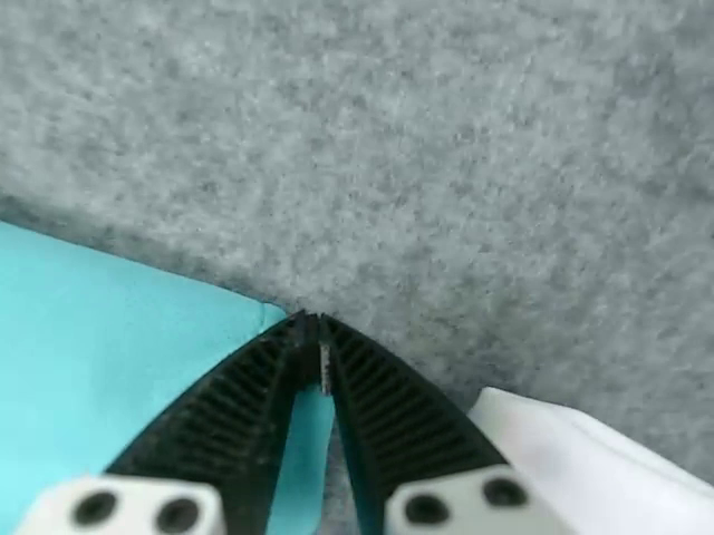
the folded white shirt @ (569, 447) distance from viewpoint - 12.2 cm
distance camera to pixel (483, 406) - 12.9 cm
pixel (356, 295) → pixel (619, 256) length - 6.7 cm
